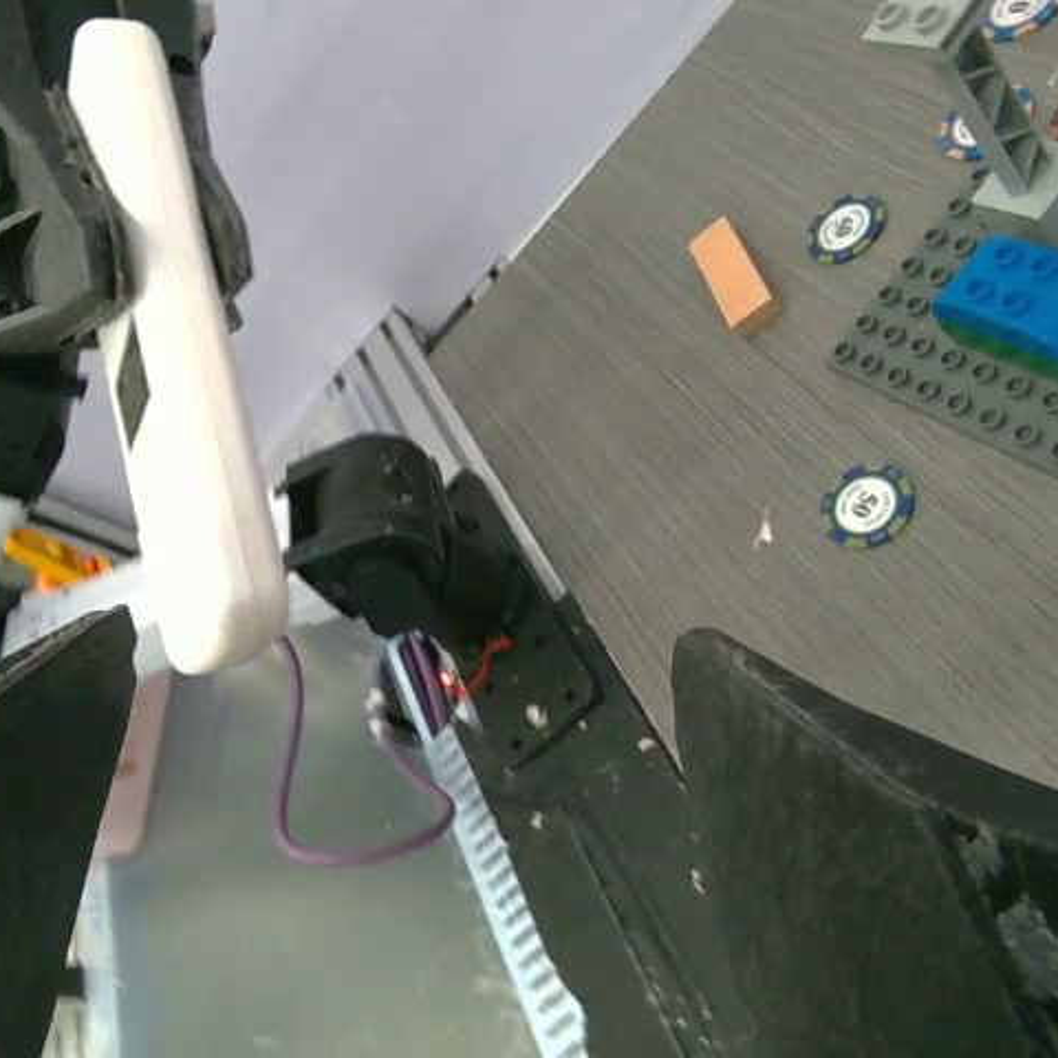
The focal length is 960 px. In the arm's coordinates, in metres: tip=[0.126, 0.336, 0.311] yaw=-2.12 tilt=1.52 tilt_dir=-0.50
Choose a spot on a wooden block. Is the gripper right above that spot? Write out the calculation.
Wooden block: pixel (746, 298)
Where the gripper would land: (1043, 941)
Error right in the picture: about -0.023 m
Error up in the picture: about 0.318 m
Picture right, in the arm's axes = (cos(yaw), sin(yaw)) = (cos(-2.12), sin(-2.12)) = (-0.522, -0.853)
Picture up, in the arm's axes = (-sin(yaw), cos(yaw)) = (0.853, -0.522)
Move = error right * picture right + error up * picture up = -0.023 * (-0.522, -0.853) + 0.318 * (0.853, -0.522) = (0.283, -0.146) m
Goal = tip + move = (0.126, 0.336) + (0.283, -0.146) = (0.409, 0.190) m
Distance to move = sqrt(0.283^2 + (-0.146)^2) = 0.318 m
Lined up (within 0.02 m)? 0.318 >= 0.02, so no
